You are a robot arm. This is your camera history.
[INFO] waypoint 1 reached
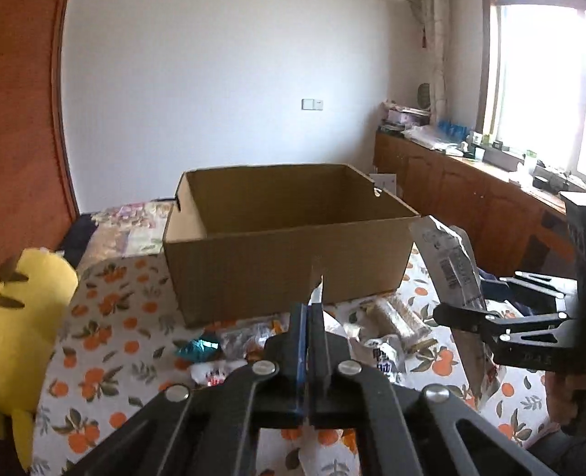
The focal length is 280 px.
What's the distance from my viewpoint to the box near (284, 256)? Around 11.6 inches.
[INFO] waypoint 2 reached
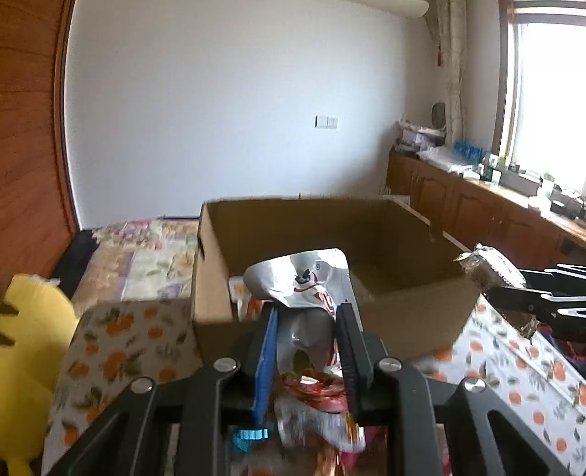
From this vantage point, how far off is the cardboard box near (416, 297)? 8.7 inches from the camera.
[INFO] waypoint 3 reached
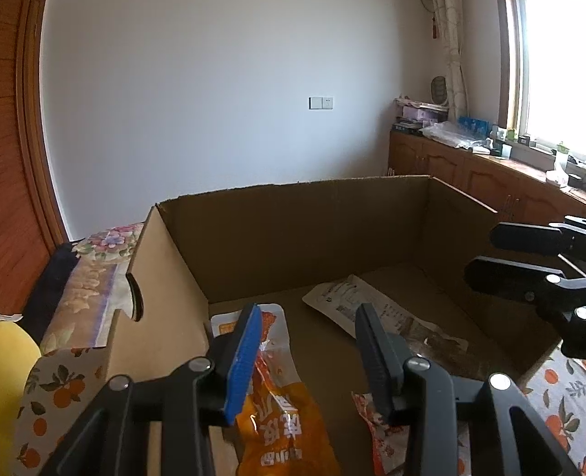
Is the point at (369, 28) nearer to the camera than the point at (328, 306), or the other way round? The point at (328, 306) is closer to the camera.
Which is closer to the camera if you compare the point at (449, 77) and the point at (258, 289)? Closer: the point at (258, 289)
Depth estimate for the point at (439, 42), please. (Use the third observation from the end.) The camera is 59.7 inches from the point at (439, 42).
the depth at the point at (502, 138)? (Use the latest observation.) I'd estimate 51.5 inches.
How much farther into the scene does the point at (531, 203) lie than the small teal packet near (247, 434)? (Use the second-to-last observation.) The point at (531, 203) sits 31.8 inches further back.
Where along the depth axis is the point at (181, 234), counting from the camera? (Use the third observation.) Maybe 9.9 inches.
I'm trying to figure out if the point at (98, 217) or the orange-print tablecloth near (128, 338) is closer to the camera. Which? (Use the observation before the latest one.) Going with the orange-print tablecloth near (128, 338).
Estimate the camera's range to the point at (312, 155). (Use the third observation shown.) The depth is 75.6 inches.
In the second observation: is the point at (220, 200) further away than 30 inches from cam nope
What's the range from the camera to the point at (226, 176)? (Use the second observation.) I'd say 76.0 inches.
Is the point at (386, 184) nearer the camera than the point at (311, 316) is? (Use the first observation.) nope
